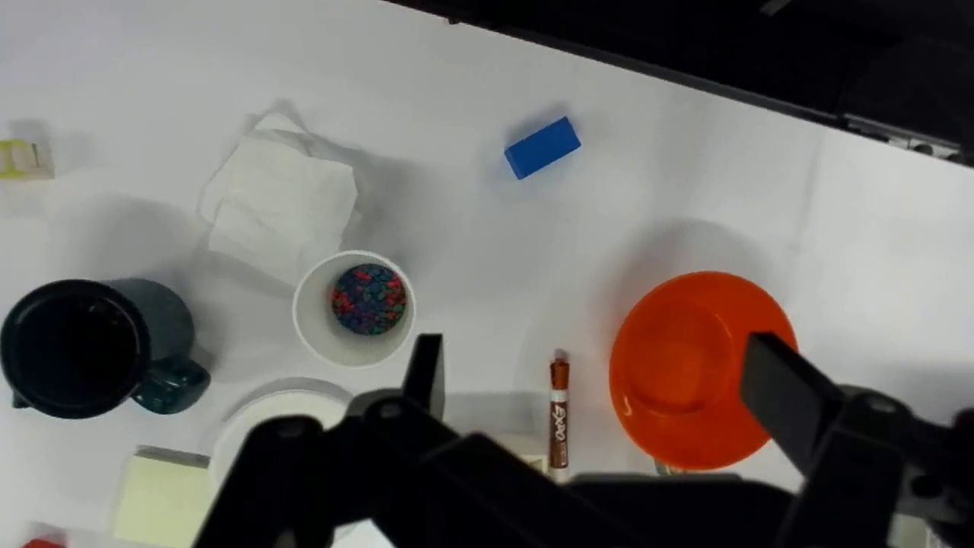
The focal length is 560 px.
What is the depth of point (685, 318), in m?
0.53
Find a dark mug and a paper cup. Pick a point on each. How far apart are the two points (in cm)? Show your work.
Dark mug: at (96, 336), depth ≈ 46.1 cm
Paper cup: at (350, 348), depth ≈ 47.2 cm
Difference in the image plane ≈ 20.7 cm
Depth difference = 47.2 − 46.1 = 1.1 cm
Distance = √(difference in the image plane² + depth difference²) = √(20.7² + 1.1²) = 20.7 cm
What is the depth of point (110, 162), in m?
0.49
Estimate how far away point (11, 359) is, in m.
0.41
